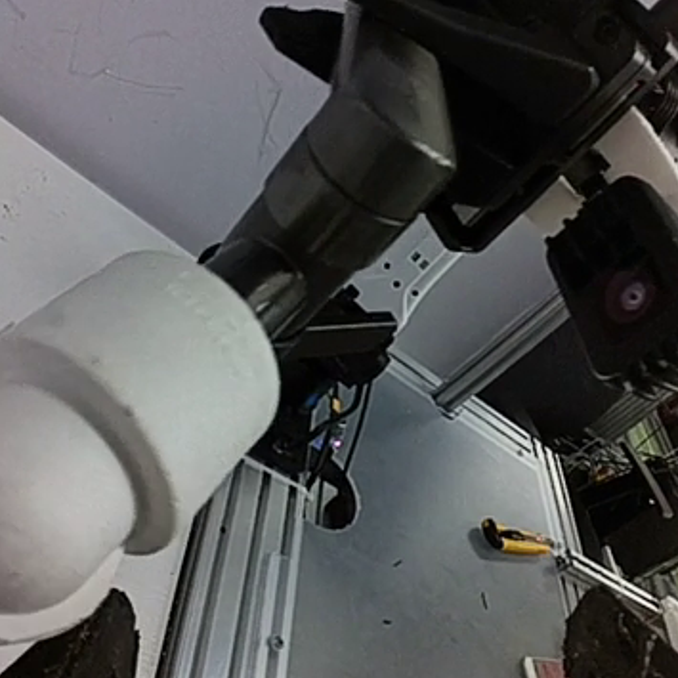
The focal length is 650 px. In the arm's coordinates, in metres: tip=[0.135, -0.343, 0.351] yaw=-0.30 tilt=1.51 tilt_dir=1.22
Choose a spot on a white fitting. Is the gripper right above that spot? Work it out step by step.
White fitting: at (117, 405)
Going straight down, the gripper lands: below the image
Offset right in the image ≈ -0.050 m
Offset up in the image ≈ -0.003 m
Image right, in the arm's axes = (cos(yaw), sin(yaw)) = (cos(-0.30), sin(-0.30)) = (0.955, -0.296)
Image up, in the arm's axes = (-sin(yaw), cos(yaw)) = (0.296, 0.955)
Move = offset right · image right + offset up · image up = -0.050 · (0.955, -0.296) + (-0.003) · (0.296, 0.955) = (-0.049, 0.012) m
New position = tip + move = (0.135, -0.343) + (-0.049, 0.012) = (0.086, -0.331) m
Length of the move = √((-0.049)² + 0.012²) = 0.050 m
Lined up (within 0.02 m)? 0.050 ≥ 0.02, so no
